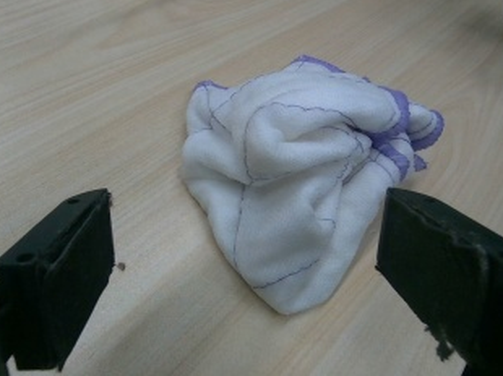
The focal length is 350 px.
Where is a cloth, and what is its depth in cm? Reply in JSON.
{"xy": [305, 136], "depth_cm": 12.6}
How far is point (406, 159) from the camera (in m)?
0.15
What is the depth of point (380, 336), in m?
0.14
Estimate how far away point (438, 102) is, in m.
0.24
